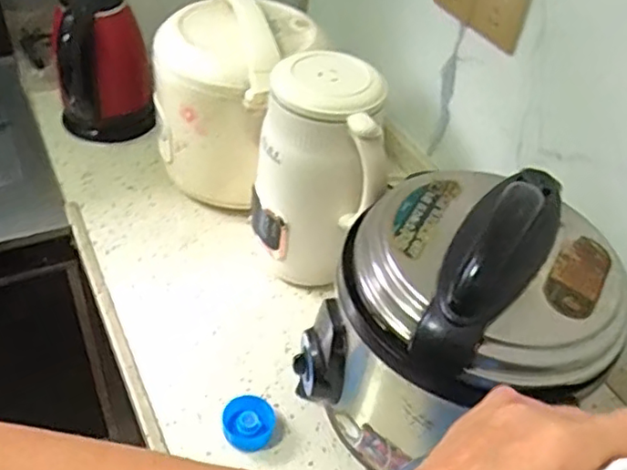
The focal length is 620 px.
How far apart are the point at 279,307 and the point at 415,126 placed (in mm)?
395

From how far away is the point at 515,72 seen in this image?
795 millimetres

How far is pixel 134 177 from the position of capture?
98.1cm

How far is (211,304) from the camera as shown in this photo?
827 mm

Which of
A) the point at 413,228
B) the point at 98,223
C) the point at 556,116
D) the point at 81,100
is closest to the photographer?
the point at 413,228

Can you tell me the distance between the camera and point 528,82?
78.6 centimetres

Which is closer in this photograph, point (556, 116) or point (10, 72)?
point (556, 116)

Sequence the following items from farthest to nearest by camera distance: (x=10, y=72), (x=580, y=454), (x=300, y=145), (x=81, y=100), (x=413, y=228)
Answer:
(x=10, y=72)
(x=81, y=100)
(x=300, y=145)
(x=413, y=228)
(x=580, y=454)

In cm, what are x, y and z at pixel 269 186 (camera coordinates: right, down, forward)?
(-5.7, -6.3, 79.8)

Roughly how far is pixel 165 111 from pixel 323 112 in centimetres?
30.0

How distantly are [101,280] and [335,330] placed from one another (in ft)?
1.227

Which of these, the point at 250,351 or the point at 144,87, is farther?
the point at 144,87

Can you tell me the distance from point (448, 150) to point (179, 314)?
0.476m

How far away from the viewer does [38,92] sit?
109.9cm

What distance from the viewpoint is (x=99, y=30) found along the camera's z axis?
0.933 meters

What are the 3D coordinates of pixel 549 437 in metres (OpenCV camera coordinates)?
(0.096, 0.082, 0.252)

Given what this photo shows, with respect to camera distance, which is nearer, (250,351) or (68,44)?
(250,351)

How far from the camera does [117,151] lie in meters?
1.036

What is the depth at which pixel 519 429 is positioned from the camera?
260 millimetres

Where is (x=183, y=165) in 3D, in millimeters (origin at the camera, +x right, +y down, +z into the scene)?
(-189, -102, 903)

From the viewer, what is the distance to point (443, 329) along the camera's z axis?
49.9 centimetres

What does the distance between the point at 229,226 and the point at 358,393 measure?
0.372 meters

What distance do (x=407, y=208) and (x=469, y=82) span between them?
0.378 meters
